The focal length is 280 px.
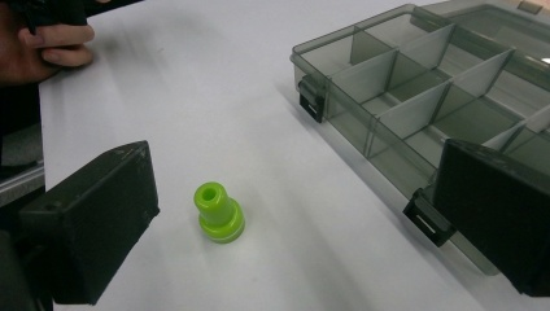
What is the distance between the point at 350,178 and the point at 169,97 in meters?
0.183

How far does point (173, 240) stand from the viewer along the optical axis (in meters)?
0.177

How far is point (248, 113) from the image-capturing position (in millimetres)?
244

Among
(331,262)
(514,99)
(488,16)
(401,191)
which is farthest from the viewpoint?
(488,16)

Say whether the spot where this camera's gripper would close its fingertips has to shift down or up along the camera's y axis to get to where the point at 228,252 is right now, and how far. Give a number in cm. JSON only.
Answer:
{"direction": "down", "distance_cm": 5.2}

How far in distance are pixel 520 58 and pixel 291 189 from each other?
188 mm

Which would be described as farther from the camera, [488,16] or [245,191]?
[488,16]

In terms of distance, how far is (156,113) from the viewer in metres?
0.255

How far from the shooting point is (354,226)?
17.2 cm

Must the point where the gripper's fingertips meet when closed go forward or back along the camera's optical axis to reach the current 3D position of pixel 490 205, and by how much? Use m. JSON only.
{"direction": "back", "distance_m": 0.044}

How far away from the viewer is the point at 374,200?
0.182m

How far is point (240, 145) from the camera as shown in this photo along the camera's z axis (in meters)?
0.222

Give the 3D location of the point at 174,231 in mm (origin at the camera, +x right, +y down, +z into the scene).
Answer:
(-64, 49, 181)

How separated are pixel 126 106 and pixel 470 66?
309mm

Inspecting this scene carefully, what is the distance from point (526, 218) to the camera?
6.1 centimetres

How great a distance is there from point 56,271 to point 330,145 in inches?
7.24

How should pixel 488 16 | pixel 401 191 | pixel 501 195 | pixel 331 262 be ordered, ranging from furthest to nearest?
pixel 488 16
pixel 401 191
pixel 331 262
pixel 501 195

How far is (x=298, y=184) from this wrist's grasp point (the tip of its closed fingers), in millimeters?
84

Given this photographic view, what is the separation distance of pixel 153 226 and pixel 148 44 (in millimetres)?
244

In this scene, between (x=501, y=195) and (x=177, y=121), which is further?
(x=177, y=121)

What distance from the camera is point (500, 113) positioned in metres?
0.166

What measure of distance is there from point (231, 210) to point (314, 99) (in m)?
0.102

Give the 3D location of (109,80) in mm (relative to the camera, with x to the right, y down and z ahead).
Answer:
(-173, -78, 294)

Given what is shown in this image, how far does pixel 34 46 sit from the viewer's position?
0.268 metres

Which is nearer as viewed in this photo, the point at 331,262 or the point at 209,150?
the point at 331,262

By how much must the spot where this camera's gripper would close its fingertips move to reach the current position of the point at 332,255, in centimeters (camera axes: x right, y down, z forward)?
(2.5, 5.1, 5.0)

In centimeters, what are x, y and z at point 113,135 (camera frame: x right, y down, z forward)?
(-13.9, -1.7, 24.2)
